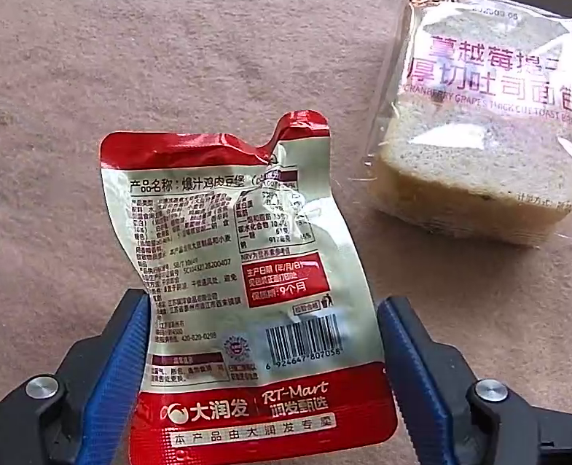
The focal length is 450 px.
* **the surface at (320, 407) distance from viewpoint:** 0.11 metres
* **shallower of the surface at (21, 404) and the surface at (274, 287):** the surface at (21, 404)
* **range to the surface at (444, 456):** 0.07 metres
